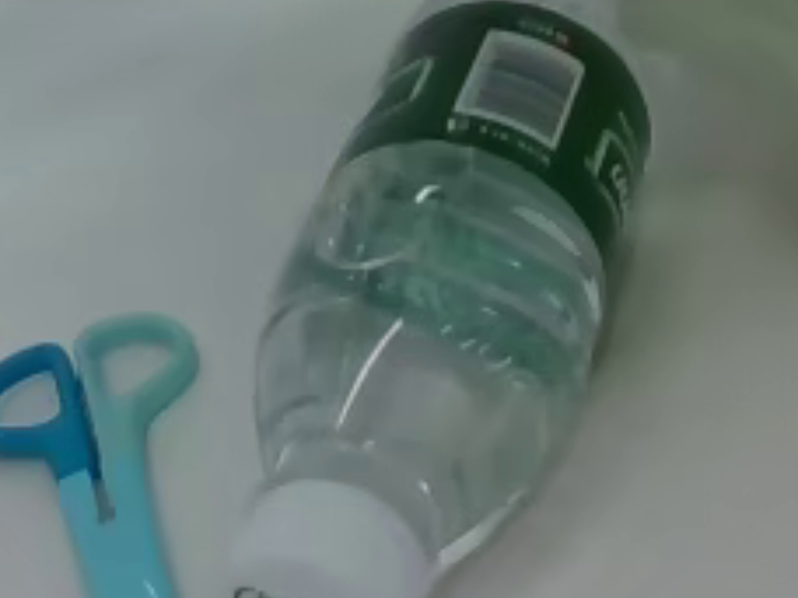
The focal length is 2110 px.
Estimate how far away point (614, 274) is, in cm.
44.2
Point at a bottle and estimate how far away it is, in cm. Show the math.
Location: (446, 288)
Edge pixels: (284, 276), (587, 374)
Size in the image = √((587 − 284)² + (374 − 276)²) = 318 px
Real size ≈ 5.8 cm
Distance = focal length × real size / size in the image = 2110 × 5.8 / 318 = 38.5 cm
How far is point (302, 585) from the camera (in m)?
0.332
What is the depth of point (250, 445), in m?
0.433
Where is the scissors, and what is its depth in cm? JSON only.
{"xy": [96, 435], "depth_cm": 44.4}
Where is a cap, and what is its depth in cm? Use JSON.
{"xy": [330, 568], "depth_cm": 33.1}
